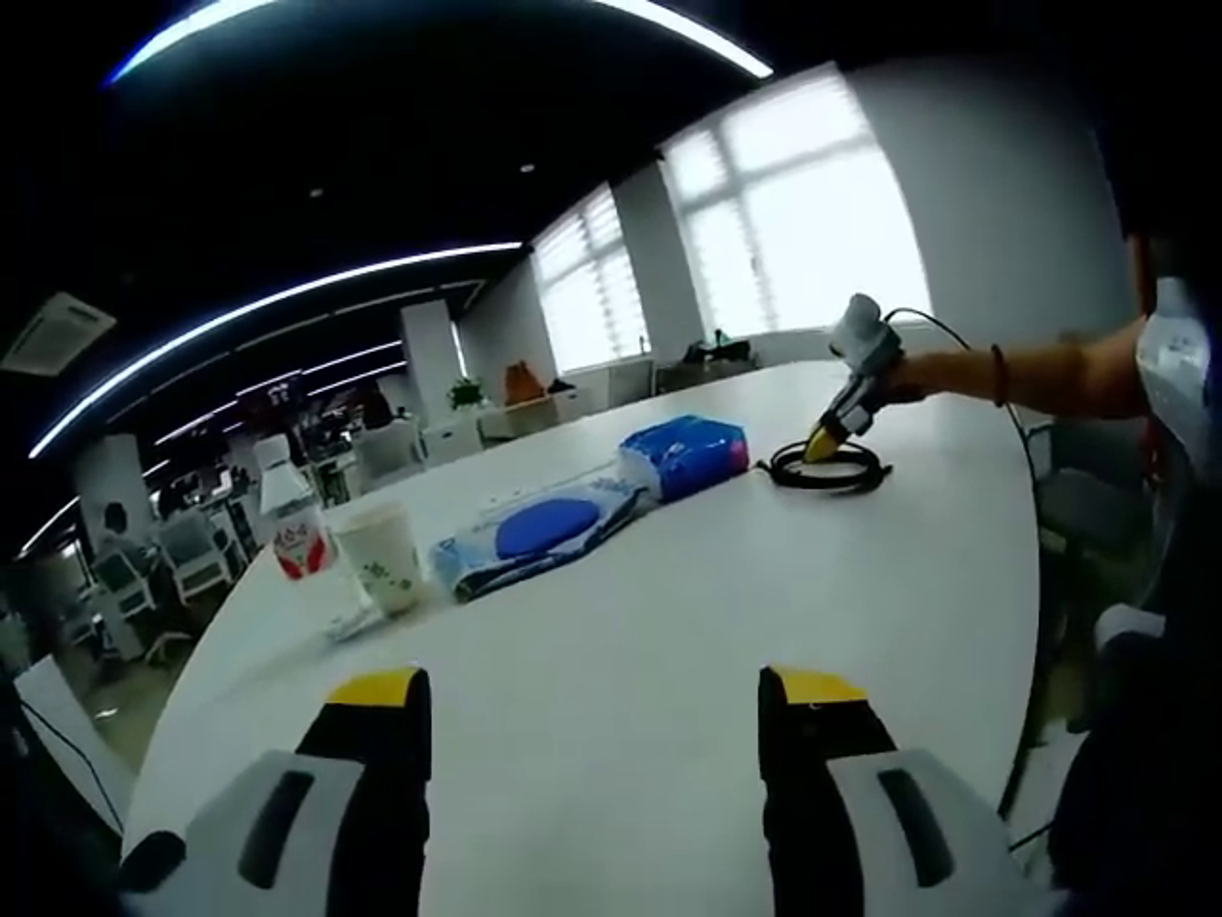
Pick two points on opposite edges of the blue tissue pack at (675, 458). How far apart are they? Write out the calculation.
Physical size ≈ 15.1 cm
Edges: (624, 477), (743, 435)
Apparent size = √((743 − 624)² + (477 − 435)²) = 126 px
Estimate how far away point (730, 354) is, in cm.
245.5
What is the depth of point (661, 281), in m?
3.098
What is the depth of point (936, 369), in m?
0.320
